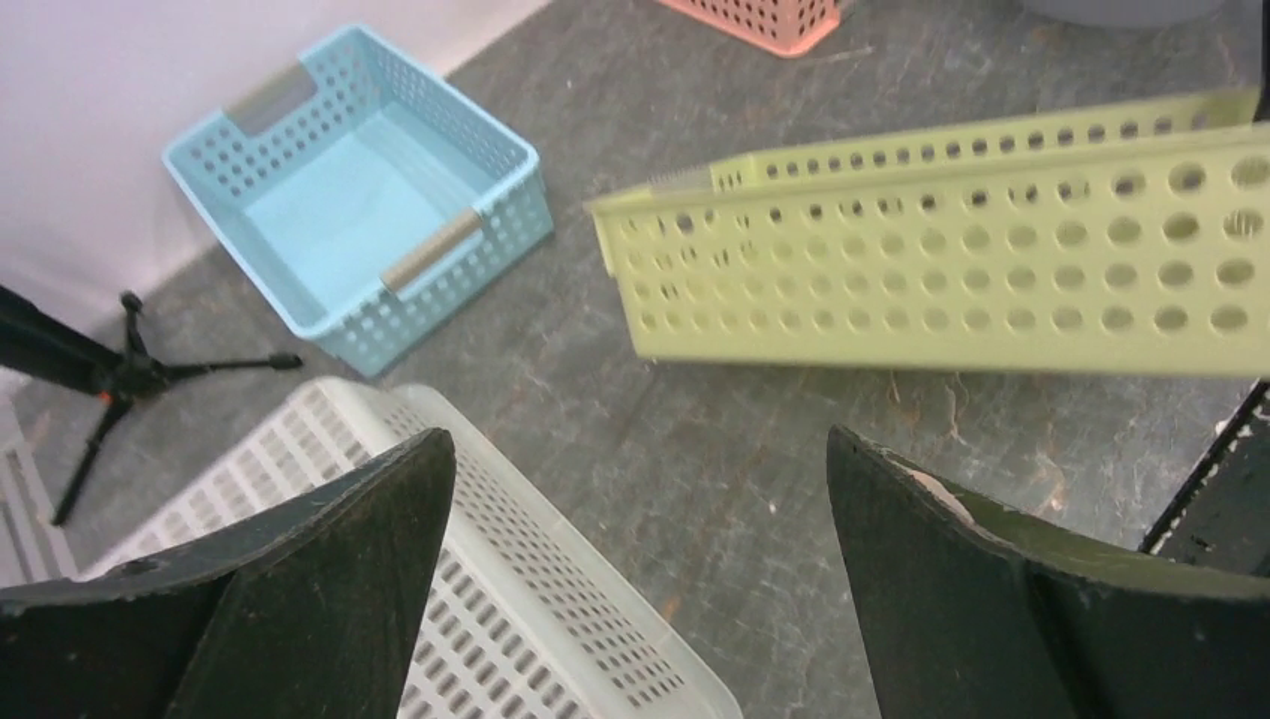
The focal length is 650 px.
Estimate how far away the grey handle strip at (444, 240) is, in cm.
44.1
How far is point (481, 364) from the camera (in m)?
0.487
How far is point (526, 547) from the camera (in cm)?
35.7
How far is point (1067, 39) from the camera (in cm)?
54.6
